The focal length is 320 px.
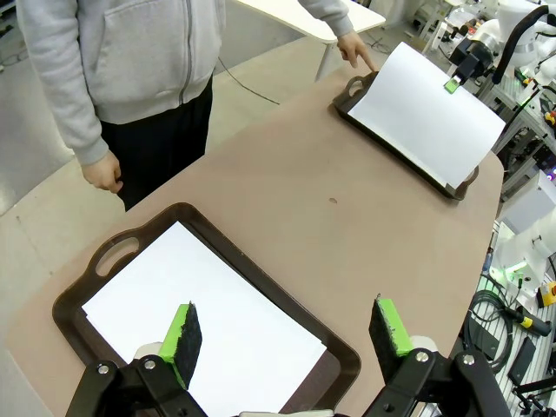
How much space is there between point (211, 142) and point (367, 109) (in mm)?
1236

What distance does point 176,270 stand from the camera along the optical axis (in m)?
0.454

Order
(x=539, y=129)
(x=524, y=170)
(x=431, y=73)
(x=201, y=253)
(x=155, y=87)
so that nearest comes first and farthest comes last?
(x=201, y=253) < (x=155, y=87) < (x=431, y=73) < (x=539, y=129) < (x=524, y=170)

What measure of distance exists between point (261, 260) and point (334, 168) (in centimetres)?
25.6

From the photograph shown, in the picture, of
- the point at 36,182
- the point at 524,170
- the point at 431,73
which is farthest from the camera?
the point at 524,170

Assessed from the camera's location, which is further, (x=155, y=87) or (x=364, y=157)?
(x=364, y=157)

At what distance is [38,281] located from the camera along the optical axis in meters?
1.125

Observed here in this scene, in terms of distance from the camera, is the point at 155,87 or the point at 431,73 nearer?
the point at 155,87

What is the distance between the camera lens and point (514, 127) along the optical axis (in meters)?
1.628

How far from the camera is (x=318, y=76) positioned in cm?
139.2

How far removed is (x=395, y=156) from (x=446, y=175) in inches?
5.08

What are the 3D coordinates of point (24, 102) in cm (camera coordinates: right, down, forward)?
(-179.6, -78.0, 161.6)

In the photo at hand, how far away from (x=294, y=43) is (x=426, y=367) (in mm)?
2901

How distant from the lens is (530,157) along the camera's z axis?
1680 mm

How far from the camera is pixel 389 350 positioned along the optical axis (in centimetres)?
10.6

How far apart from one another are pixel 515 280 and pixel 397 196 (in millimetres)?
525

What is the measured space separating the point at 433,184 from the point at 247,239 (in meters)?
0.444

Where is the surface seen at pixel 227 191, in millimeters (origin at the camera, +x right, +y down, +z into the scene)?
(-89, -36, 553)

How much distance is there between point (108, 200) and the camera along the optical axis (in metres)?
1.416

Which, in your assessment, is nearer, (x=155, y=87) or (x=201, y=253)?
(x=201, y=253)

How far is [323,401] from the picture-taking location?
1.283 ft

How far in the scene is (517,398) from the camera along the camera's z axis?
558mm

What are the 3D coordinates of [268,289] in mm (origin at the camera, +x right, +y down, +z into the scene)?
(-14, 117, 462)
